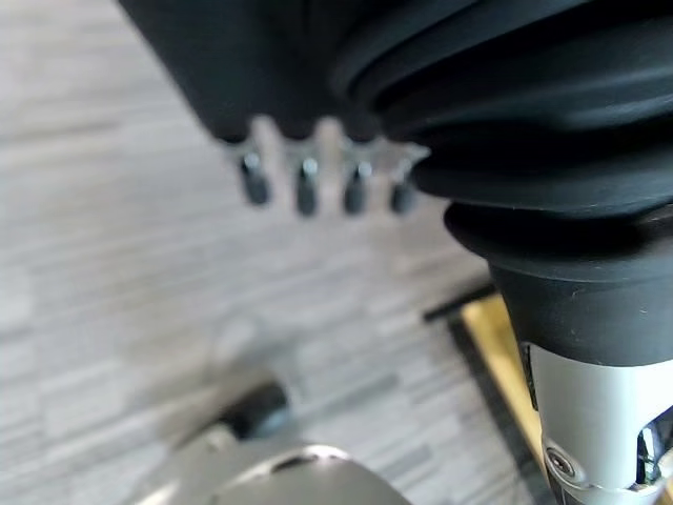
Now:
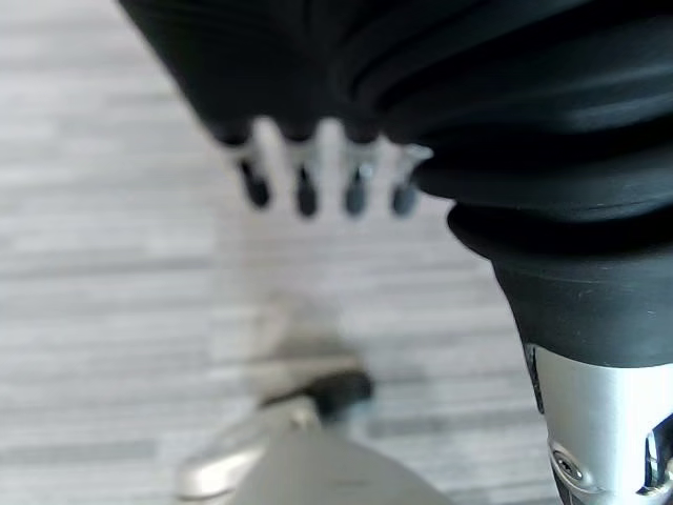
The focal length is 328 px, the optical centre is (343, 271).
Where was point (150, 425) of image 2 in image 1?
out of view
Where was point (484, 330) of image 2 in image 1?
[337, 321]
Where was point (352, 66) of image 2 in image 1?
on the gripper
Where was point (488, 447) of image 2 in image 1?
[357, 424]
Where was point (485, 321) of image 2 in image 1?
[336, 313]
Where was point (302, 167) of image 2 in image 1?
on the gripper
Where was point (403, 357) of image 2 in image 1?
[266, 368]
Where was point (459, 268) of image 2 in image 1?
[305, 271]
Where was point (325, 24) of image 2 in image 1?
on the gripper
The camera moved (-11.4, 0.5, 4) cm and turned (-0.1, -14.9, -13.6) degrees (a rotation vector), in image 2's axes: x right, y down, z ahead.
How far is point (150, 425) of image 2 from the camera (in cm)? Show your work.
In image 1: out of view, so can't triangulate
Estimated depth: about 47.2 cm
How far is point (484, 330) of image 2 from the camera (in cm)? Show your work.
In image 1: (337, 321)
Lens distortion: small
Without the rotation = (337, 321) rotated by (0.1, 14.9, 13.6) degrees = (411, 329)
Shift in x = 411 - 484 = -73 px
Pixels from centre = 411 - 343 = 68 px
Depth = (focal length * move right - pixels from centre * move ahead) / shift = (328 * (-11.4) - 68 * 4) / (-73) = (-3739.2 - 272) / (-73) = -4011.2 / (-73) = 54.9 cm
